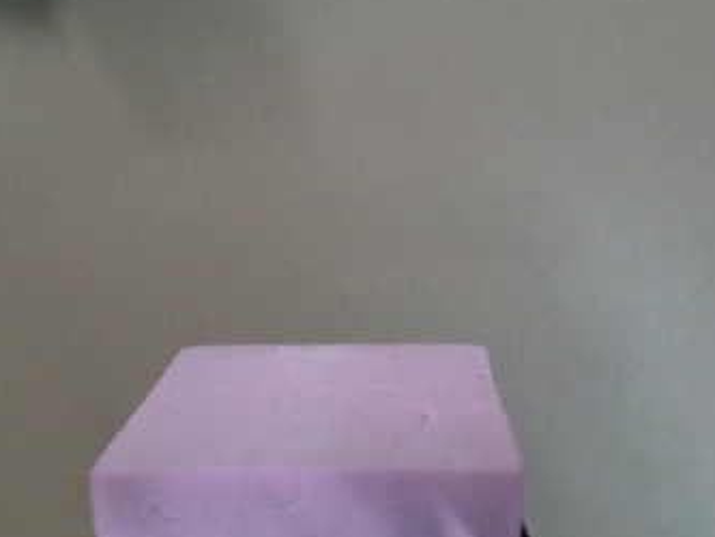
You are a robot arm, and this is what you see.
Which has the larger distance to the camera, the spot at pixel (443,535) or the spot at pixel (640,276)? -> The spot at pixel (640,276)
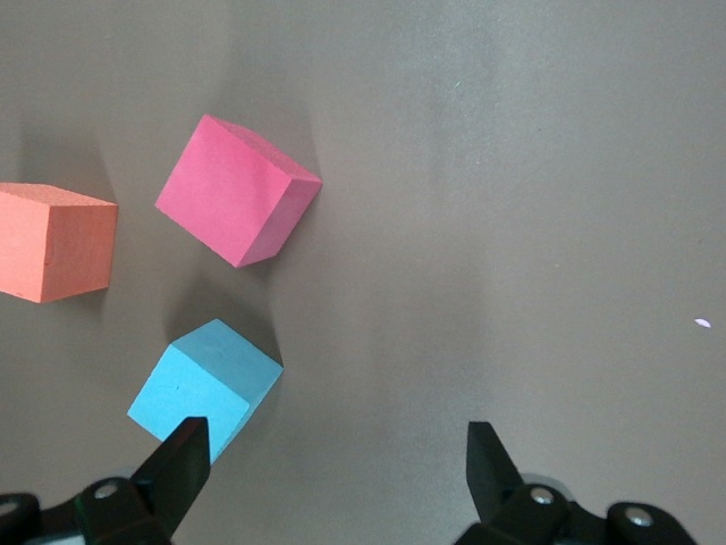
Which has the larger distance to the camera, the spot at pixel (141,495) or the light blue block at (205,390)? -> The light blue block at (205,390)
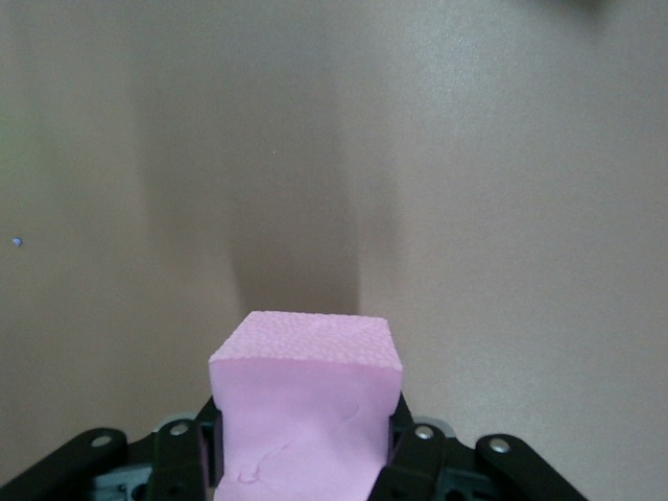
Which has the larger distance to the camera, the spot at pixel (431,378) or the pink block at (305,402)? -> The spot at pixel (431,378)
